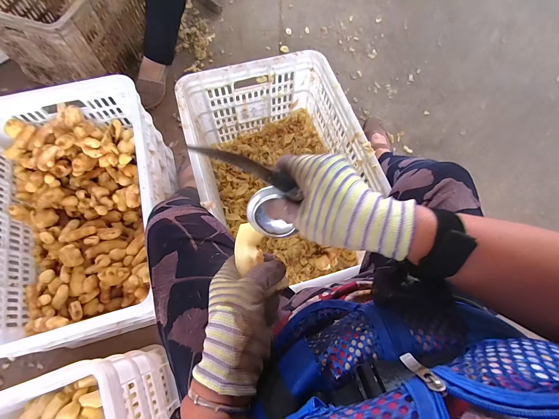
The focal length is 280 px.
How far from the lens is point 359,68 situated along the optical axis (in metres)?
1.01

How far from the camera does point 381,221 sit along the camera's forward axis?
0.23 m

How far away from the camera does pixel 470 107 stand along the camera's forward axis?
0.96 meters

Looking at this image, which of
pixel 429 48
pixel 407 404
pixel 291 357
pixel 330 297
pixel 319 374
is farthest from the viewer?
pixel 429 48

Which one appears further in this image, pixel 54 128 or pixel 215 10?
pixel 215 10

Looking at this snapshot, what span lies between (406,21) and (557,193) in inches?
31.36

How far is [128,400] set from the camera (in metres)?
0.47

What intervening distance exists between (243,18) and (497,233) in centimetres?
118.2

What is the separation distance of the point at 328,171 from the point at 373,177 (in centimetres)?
36.5

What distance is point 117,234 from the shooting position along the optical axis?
2.212 feet

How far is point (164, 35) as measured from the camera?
86.5cm

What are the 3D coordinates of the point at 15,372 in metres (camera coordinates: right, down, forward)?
(-0.629, 0.387, 0.663)

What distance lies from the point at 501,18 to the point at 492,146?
1.928 ft

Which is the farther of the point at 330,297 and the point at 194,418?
the point at 330,297

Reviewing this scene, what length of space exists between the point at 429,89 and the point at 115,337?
1.22 m

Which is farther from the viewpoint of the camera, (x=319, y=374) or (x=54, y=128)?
(x=54, y=128)

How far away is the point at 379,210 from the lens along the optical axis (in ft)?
0.77

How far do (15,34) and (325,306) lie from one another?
42.42 inches

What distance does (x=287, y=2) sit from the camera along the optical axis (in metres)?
1.10

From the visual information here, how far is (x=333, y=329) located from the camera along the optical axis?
0.28 metres

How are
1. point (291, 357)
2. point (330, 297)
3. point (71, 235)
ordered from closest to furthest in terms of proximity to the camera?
point (291, 357), point (330, 297), point (71, 235)

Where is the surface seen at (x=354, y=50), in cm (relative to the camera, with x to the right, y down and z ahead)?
(27.7, -58.7, 103.3)

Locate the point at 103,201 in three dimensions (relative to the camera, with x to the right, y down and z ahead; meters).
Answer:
(-0.436, -0.019, 0.691)
